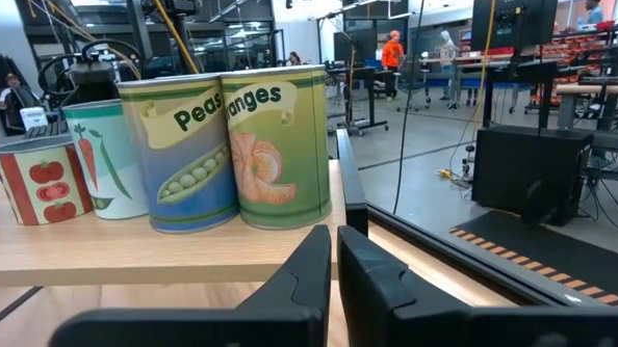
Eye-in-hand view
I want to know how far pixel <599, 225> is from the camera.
Around 2.02 metres.
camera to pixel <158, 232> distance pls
Around 0.23 metres.
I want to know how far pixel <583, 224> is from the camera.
2.05 metres from the camera.
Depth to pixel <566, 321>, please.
0.04 metres from the camera.
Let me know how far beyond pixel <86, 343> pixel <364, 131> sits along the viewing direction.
About 4.93 metres further away.
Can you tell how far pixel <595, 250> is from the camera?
Somewhere near 1.79 metres.
